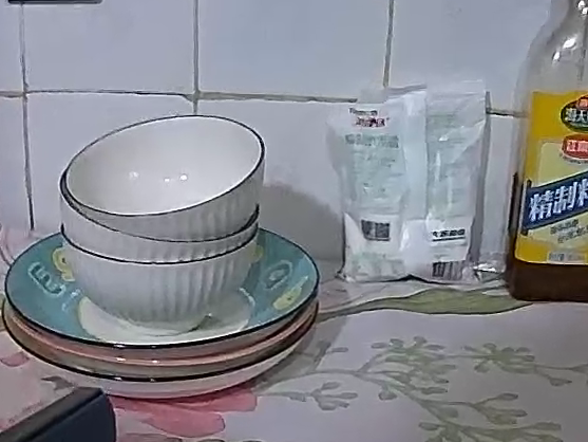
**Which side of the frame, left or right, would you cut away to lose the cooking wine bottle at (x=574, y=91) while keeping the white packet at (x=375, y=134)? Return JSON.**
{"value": "right"}

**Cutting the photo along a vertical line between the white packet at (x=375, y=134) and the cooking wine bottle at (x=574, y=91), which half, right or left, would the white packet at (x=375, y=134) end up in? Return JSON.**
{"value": "left"}

